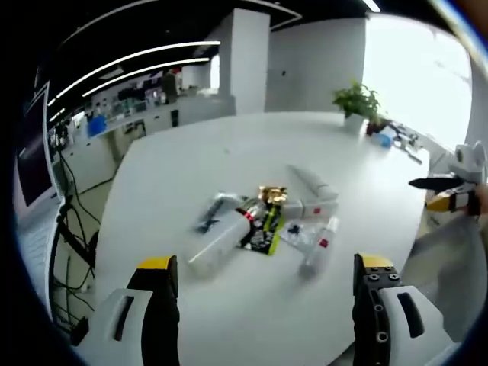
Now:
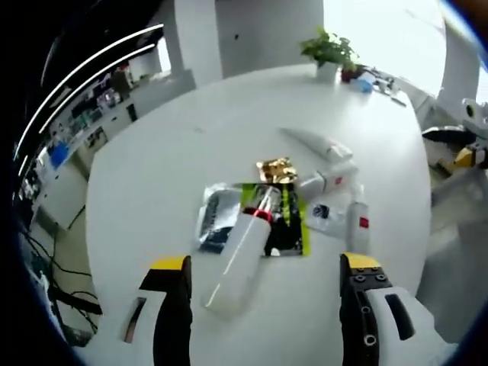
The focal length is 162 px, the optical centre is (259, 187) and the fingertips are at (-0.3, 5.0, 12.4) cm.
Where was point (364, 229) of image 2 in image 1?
[323, 248]
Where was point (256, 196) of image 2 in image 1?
[248, 204]
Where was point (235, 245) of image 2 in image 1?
[222, 231]
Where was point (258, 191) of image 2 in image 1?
[251, 201]
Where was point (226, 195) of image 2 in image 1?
[229, 201]
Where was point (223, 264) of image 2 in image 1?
[209, 240]
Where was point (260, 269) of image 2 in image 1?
[232, 254]
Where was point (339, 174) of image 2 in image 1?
[319, 205]
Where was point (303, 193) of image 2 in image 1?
[285, 213]
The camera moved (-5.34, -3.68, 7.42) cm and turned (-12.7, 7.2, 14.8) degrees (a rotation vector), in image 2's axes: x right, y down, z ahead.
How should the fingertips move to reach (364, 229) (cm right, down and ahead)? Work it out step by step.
In image 1: (323, 248)
Lens distortion: too large to triangulate
Depth by eye: about 16.8 cm
Right of the camera: about 13.3 cm
Down from the camera: about 5.3 cm
From the fingertips = (right, down, depth) - fingertips = (13.3, 5.3, 16.8) - (-0.3, 5.0, 12.4) = (13.6, 0.3, 4.4) cm
Is that point where the fingertips would close? no
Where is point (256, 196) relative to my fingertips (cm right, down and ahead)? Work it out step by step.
In image 1: (248, 204)
Lens distortion: small
Without the rotation = (248, 204) rotated by (12.7, -7.2, -14.8) degrees = (228, 173)
Parallax in x = 228 - 256 = -28 px
Pixels from centre = 228 - 259 = -31 px
Depth = (focal length * move right - pixels from centre * move ahead) / parallax = (162 * (-5.34) - (-31) * 7.42) / (-28) = (-865.08 - (-230.02)) / (-28) = -635.06 / (-28) = 22.7 cm
Right of the camera = (x - centre x) * depth / focal length = (256 - 259) * 22.7 / 162 = -0.4 cm
Down from the camera = (y - centre y) * depth / focal length = (196 - 187) * 22.7 / 162 = 1.3 cm
From the fingertips = (right, down, depth) - fingertips = (-0.4, 1.3, 22.7) - (-0.3, 5.0, 12.4) = (-0.1, -3.7, 10.3) cm
Is that point where the fingertips would close? no
